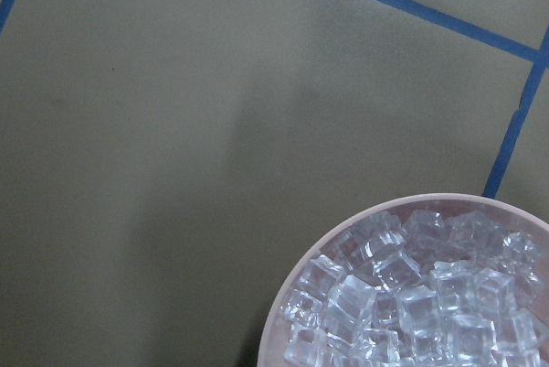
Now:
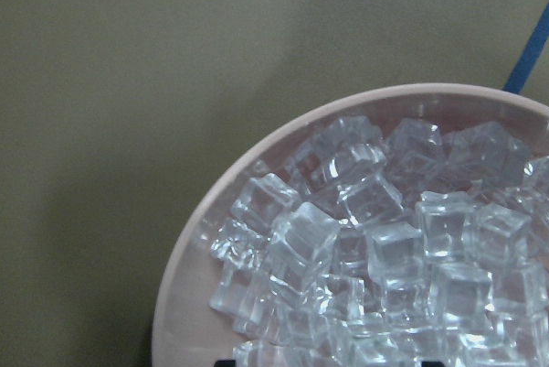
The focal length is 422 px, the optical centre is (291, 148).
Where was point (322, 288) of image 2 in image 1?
[367, 340]
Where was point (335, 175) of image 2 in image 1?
[370, 255]
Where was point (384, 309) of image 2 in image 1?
[414, 354]
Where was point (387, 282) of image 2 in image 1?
[415, 332]
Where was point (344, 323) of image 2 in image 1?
[386, 365]
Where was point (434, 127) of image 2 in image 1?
[437, 214]
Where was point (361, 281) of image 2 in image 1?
[395, 333]
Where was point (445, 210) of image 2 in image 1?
[451, 275]
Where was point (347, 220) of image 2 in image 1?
[381, 286]
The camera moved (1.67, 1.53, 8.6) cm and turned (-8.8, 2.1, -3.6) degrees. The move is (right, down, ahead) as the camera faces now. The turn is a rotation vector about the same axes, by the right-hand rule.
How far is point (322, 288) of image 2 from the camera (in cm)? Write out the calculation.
Match in image 1: (367, 340)
Lens distortion: small
Without the rotation = (367, 340) rotated by (8.8, -2.1, 3.6) degrees = (338, 269)
Parallax in y = 269 - 288 = -19 px
Pixels from centre = 269 - 148 = 121 px
Depth = (focal length × move down - pixels from centre × move ahead) / parallax = (422 × 1.53 - 121 × 8.6) / (-19) = (645.66 - 1040.6) / (-19) = -394.94 / (-19) = 20.8 cm
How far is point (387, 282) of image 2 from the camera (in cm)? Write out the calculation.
Match in image 1: (415, 332)
Lens distortion: small
Without the rotation = (415, 332) rotated by (8.8, -2.1, 3.6) degrees = (383, 264)
Parallax in y = 264 - 282 = -18 px
Pixels from centre = 264 - 148 = 116 px
Depth = (focal length × move down - pixels from centre × move ahead) / parallax = (422 × 1.53 - 116 × 8.6) / (-18) = (645.66 - 997.6) / (-18) = -351.94 / (-18) = 19.6 cm
